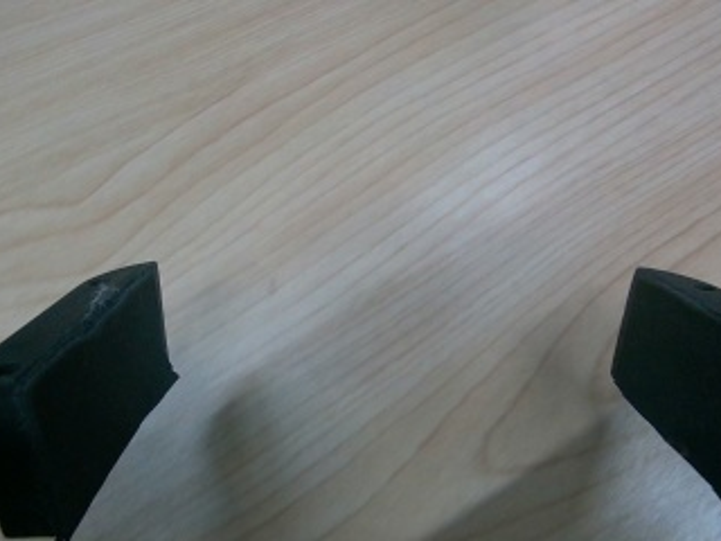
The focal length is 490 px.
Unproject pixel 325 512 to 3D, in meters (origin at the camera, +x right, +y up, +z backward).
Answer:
(-0.007, -0.048, -0.095)

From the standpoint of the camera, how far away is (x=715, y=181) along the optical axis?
12.5 cm

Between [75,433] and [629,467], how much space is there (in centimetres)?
9.7

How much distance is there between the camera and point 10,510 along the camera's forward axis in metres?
0.061

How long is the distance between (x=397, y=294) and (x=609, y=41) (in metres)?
0.110

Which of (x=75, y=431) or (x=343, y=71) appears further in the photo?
(x=343, y=71)

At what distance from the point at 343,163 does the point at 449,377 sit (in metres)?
0.066

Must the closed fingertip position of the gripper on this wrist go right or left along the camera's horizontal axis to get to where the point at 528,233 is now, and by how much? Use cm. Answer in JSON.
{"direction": "right", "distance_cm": 3.5}

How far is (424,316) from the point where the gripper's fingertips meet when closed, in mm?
9

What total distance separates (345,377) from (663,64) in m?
0.132

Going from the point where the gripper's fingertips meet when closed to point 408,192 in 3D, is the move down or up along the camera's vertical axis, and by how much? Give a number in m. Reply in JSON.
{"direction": "up", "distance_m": 0.027}

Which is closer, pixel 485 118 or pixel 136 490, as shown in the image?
pixel 136 490

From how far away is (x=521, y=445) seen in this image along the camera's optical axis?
0.323 ft

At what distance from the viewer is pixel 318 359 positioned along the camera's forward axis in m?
0.110

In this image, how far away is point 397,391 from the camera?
4.16 inches

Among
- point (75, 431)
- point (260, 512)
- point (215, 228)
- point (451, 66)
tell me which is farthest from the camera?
point (451, 66)

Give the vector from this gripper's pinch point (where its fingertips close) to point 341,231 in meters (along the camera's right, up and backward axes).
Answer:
(-0.012, 0.017, -0.014)

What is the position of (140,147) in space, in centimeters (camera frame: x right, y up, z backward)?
(-6.7, 3.8, -14.7)

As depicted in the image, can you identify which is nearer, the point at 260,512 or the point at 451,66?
the point at 260,512

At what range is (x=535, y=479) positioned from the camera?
0.313 ft

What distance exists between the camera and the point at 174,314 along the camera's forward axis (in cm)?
11.9

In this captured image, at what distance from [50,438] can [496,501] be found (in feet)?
0.253

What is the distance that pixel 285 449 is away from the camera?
102mm

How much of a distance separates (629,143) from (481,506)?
10.2 cm

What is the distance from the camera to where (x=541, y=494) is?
94 millimetres

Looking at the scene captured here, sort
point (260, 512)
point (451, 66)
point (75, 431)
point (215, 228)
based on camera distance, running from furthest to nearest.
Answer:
point (451, 66) > point (215, 228) > point (260, 512) > point (75, 431)

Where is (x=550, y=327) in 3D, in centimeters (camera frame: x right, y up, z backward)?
(4.2, -1.3, -11.0)
